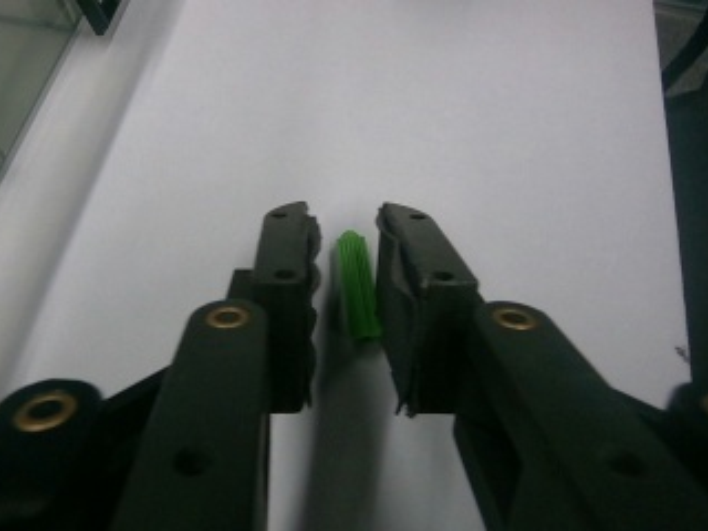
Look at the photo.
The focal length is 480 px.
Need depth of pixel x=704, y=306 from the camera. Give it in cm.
12 centimeters.

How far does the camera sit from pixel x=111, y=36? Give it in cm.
13 centimeters.

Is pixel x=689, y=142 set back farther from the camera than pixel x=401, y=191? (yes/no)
Yes.

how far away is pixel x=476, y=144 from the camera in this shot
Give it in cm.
13 centimeters.

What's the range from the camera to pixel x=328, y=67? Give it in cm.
13 centimeters.

